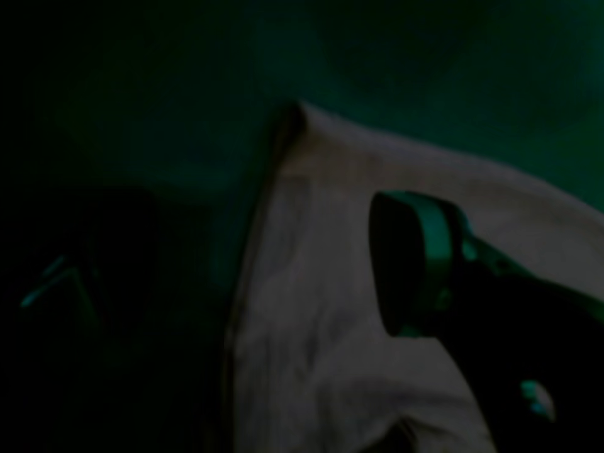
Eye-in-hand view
The point at [247, 67] appears at a camera distance of 11.5 centimeters.
The point at [234, 363] appears at a camera distance of 14.1 centimeters.
Along the camera's viewing axis, the point at [272, 166] is 12.9 centimeters out.
The depth of the point at [210, 55] is 10.8 centimeters.
Of the point at [372, 368] and the point at [332, 119], the more distant from the viewpoint is the point at [372, 368].
